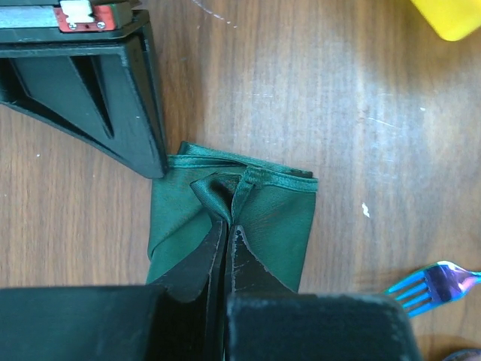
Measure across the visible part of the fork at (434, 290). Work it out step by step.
True size ≈ 2.3 cm
Endpoints: (425, 267), (441, 305)
Apparent size = √((441 - 425)² + (305 - 267)²) = 41 px
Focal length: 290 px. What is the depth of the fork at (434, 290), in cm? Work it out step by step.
Distance from the camera = focal length × true size / apparent size = 290 × 2.3 / 41 = 16.3 cm
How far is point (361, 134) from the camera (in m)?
0.177
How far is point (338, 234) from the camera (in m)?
0.181
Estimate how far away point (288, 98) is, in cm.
18.3
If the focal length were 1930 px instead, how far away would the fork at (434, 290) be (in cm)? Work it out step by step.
Distance from the camera = focal length × true size / apparent size = 1930 × 2.3 / 41 = 108.3 cm
